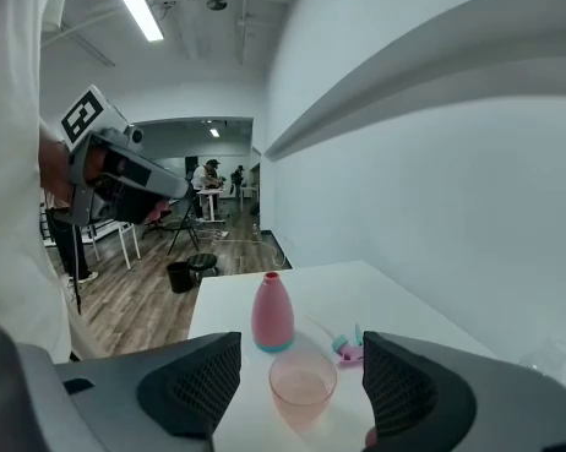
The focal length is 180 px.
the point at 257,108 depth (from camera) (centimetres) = 314.2
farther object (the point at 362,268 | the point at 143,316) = point at 143,316
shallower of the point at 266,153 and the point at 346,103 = point at 346,103
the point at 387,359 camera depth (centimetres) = 5.8
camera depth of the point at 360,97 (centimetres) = 76.7
